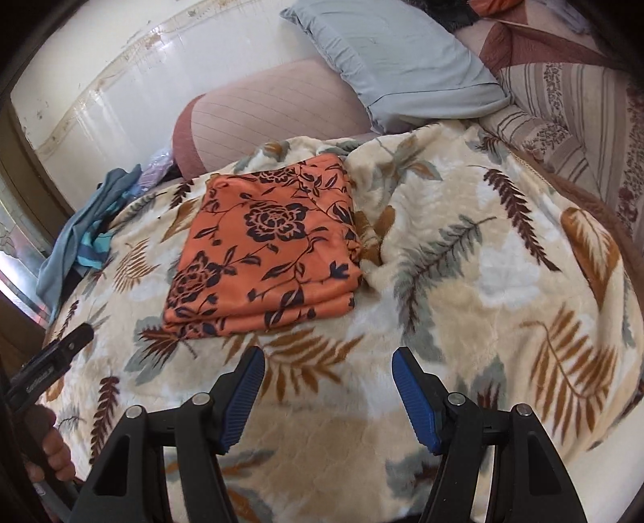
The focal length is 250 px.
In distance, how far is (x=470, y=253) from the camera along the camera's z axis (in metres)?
0.198

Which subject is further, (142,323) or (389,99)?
(389,99)

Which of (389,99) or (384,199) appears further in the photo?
(389,99)

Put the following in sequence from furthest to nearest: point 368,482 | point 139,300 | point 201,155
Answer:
point 201,155 → point 139,300 → point 368,482

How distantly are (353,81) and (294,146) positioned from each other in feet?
0.581

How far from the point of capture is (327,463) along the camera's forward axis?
12.9cm

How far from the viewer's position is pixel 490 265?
0.609ft

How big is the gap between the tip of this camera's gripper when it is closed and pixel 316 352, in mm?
53

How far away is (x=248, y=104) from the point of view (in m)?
0.451

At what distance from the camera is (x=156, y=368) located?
199 millimetres

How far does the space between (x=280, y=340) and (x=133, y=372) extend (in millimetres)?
185

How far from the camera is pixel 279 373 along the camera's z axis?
174 mm

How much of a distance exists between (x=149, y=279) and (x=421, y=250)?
358 millimetres

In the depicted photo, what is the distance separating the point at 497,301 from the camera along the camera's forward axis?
0.540ft

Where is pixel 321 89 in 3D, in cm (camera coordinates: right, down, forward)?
(-1.1, -44.4, 43.8)

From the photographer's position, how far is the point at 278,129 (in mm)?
498

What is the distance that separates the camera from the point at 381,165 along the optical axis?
29.3cm

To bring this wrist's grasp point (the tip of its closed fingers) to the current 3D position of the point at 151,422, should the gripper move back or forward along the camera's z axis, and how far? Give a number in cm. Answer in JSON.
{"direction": "back", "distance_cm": 7.0}

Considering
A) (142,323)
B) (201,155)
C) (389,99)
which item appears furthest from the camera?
(201,155)

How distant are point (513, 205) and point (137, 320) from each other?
0.486m

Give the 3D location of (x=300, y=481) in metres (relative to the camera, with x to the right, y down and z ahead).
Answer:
(-0.017, 0.130, 0.123)

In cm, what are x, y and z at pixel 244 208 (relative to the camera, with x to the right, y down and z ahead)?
(-9.2, -8.6, 26.2)

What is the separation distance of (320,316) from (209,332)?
106 millimetres

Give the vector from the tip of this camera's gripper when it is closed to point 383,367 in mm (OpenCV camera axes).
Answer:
(39, 21, 31)

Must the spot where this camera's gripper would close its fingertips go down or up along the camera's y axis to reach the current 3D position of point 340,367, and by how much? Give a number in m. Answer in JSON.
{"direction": "down", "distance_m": 0.023}

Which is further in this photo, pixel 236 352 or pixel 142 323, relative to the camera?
pixel 142 323

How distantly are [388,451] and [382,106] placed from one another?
49.9 centimetres
